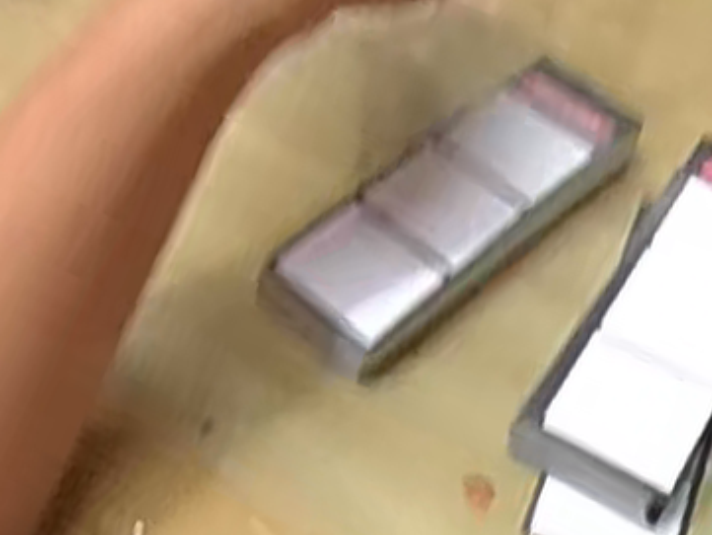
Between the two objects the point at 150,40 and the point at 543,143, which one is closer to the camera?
the point at 150,40

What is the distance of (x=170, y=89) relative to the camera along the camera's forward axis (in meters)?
0.284

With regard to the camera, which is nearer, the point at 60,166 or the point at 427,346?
the point at 60,166

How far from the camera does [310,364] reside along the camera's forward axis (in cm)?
35.6

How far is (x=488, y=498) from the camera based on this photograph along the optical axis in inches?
13.23

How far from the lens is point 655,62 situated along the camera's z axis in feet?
1.462

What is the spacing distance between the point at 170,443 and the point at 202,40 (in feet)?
0.347

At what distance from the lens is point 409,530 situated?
0.328m

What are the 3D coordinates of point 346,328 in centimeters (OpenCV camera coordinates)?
(-0.3, 1.6, 34.3)

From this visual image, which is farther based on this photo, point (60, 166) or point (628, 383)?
point (628, 383)

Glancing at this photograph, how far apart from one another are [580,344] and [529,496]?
1.64 inches

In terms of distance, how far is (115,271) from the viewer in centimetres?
28.9

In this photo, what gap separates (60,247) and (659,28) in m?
0.248

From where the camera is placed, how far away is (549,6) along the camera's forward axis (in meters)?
0.455

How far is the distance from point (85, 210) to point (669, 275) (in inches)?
6.45

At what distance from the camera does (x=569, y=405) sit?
33.8 centimetres

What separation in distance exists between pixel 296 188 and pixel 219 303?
4.9cm

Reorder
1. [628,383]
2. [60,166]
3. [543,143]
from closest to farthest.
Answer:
[60,166], [628,383], [543,143]

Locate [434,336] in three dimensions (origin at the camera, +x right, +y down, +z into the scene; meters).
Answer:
(0.021, 0.019, 0.365)

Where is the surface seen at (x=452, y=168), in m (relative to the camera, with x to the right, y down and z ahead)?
(0.027, -0.027, 0.380)

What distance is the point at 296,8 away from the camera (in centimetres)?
29.5

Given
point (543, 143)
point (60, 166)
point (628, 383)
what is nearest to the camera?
point (60, 166)

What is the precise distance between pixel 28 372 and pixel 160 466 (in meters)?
0.062
